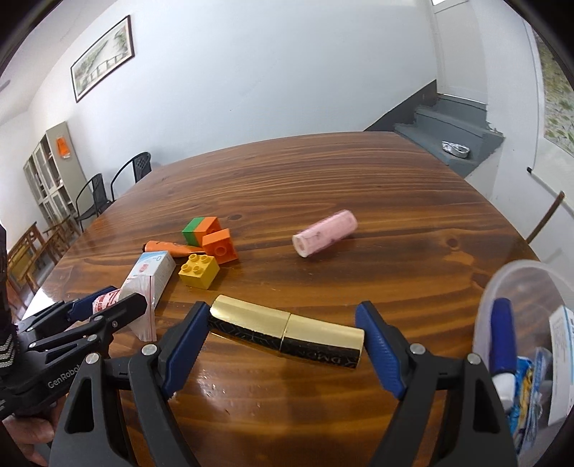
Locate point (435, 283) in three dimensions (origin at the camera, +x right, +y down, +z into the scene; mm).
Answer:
(144, 35, 171)

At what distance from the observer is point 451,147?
0.896 m

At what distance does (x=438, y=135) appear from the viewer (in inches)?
45.67

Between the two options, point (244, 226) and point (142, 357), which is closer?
point (142, 357)

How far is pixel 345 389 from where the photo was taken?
122 mm

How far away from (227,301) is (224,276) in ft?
0.404

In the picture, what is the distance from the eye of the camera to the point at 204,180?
49.1 centimetres

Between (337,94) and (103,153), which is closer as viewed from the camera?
(337,94)

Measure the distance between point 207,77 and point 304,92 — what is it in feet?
2.794

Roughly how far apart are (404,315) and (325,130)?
1863 millimetres

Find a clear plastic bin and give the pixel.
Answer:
(517, 283)

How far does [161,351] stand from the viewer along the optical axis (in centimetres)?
7.1

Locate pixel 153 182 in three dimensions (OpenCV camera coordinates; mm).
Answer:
(-423, -211, 612)

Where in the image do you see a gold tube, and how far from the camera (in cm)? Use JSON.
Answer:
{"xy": [287, 332], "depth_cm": 9.6}

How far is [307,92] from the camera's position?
1.474m

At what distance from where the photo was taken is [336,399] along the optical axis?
11.8 cm

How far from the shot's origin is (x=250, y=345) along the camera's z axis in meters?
0.101

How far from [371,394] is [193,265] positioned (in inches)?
7.90

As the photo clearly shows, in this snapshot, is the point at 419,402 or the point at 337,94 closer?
the point at 419,402
